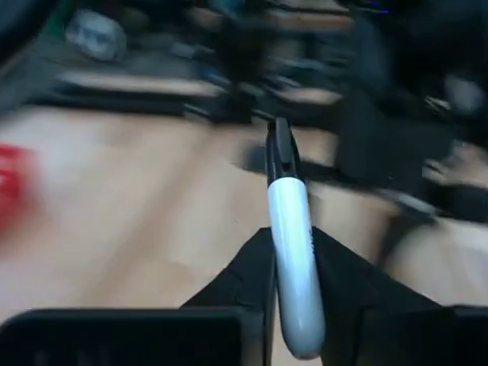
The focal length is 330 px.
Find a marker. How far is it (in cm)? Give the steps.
Pixel: (298, 286)
Endpoints: (273, 241), (311, 236)
Size in the image = √((311 - 273)² + (241 - 236)²) = 38 px
Actual size ≈ 1.0 cm
Depth = focal length × actual size / size in the image = 330 × 1.0 / 38 = 8.7 cm
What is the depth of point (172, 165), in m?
0.408
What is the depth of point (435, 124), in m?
0.180
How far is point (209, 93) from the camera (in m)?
0.534
